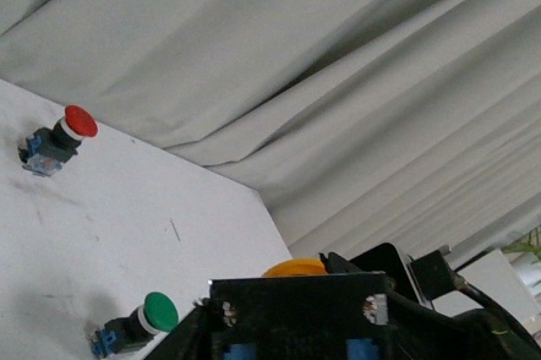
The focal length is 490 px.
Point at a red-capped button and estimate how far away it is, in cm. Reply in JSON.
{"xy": [59, 140], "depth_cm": 48.3}
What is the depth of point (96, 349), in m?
0.423
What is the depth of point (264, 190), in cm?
100.2
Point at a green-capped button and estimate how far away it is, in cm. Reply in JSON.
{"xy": [137, 323], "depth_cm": 41.4}
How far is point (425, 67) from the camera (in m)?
0.800
